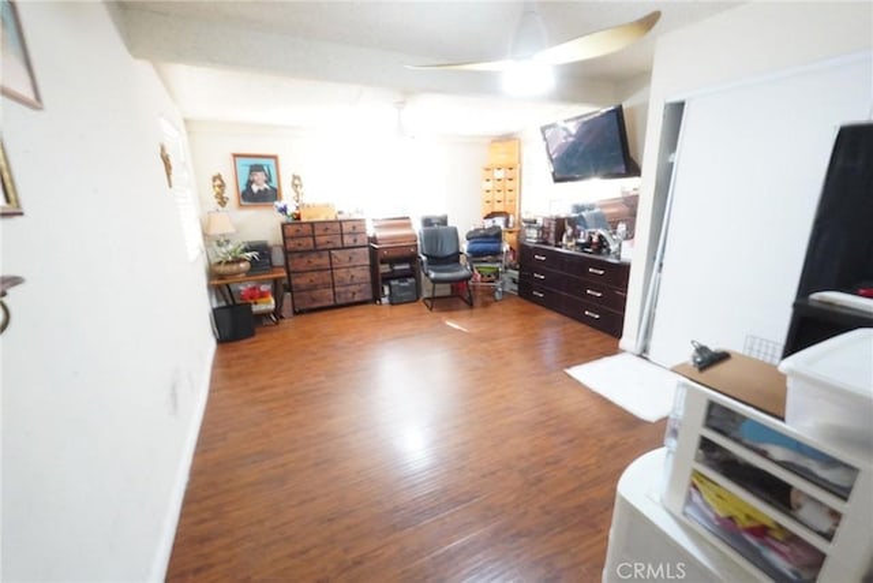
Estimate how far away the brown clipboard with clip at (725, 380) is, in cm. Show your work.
Edges: (672, 367), (784, 417)
Actual size ≈ 34.1 cm
Size in the image = √((784 − 672)² + (417 − 367)²) = 123 px
Focal length ≈ 350 px
Distance from the camera = focal length × actual size / size in the image = 350 × 34.1 / 123 = 97.0 cm
